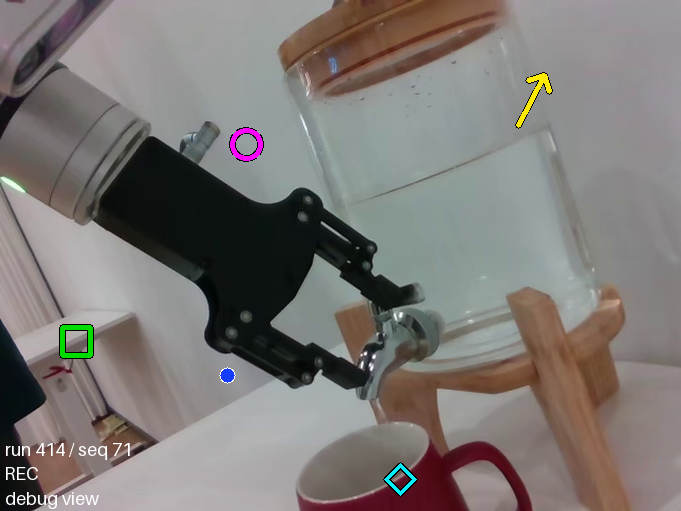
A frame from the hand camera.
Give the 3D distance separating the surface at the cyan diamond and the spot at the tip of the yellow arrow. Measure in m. 0.359 m
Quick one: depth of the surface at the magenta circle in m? 0.986 m
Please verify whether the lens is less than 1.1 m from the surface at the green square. nope
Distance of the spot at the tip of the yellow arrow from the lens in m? 0.540 m
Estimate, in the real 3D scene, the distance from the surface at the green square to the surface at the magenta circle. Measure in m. 1.309 m
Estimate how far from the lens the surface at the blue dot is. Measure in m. 1.467 m
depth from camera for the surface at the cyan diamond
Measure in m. 0.347 m
